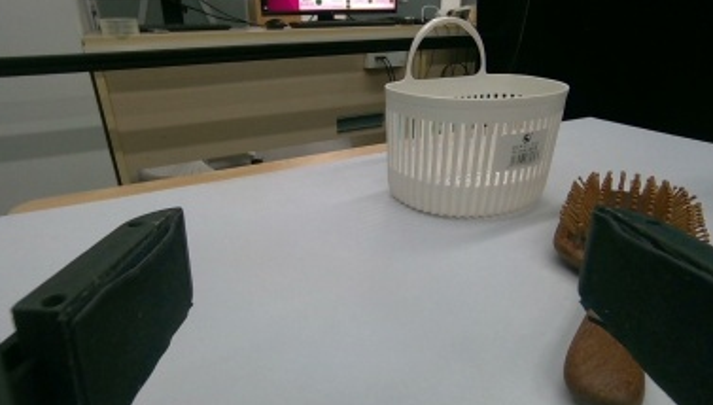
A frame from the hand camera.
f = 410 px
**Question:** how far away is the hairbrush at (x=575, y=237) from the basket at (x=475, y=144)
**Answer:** 0.096 m

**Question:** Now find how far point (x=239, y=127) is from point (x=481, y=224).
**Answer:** 1.252 m

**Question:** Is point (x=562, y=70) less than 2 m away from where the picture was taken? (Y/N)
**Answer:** Y

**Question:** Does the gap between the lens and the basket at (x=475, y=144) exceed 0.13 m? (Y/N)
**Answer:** Y

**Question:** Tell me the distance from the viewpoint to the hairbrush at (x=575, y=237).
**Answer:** 0.278 m

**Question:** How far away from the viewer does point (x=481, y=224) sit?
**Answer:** 0.344 m

